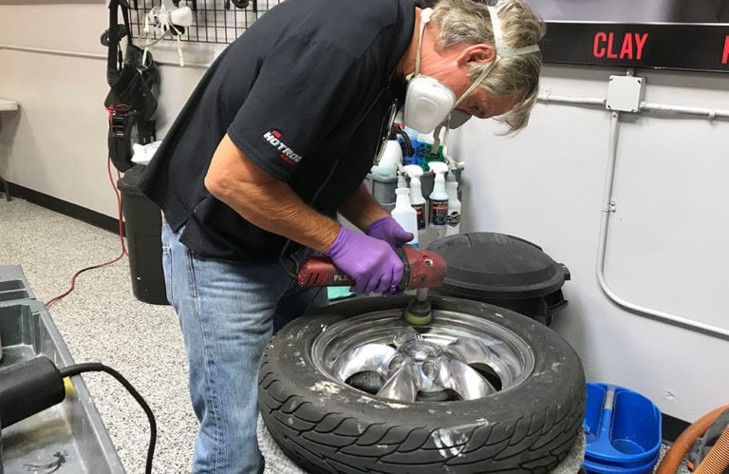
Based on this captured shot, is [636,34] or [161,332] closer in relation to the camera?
[636,34]

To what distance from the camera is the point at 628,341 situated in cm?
209

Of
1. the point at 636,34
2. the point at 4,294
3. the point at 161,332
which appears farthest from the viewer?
the point at 161,332

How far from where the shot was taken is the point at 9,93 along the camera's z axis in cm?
443

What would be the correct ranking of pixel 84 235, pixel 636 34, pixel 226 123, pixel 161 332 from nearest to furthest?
pixel 226 123
pixel 636 34
pixel 161 332
pixel 84 235

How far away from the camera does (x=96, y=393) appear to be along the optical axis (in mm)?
2273

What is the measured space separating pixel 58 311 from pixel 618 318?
7.61ft

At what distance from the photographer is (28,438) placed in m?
0.78

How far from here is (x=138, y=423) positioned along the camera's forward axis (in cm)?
212

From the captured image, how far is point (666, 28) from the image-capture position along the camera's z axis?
1.75 meters

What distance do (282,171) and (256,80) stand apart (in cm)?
16

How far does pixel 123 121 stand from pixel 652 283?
245 cm

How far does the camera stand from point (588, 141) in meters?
2.02

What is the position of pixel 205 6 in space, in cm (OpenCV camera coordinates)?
(-70, -101, 287)

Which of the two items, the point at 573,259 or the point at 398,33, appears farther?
the point at 573,259

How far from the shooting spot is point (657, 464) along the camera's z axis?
1.96m

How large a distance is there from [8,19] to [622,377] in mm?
4195

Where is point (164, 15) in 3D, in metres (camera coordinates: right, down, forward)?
(-0.88, -0.97, 2.87)

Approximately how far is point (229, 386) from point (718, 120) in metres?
1.46

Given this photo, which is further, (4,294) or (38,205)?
(38,205)

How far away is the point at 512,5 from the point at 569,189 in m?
1.07

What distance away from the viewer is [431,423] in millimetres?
879

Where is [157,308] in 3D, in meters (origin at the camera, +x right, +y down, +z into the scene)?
(-0.94, 0.32, 2.95)
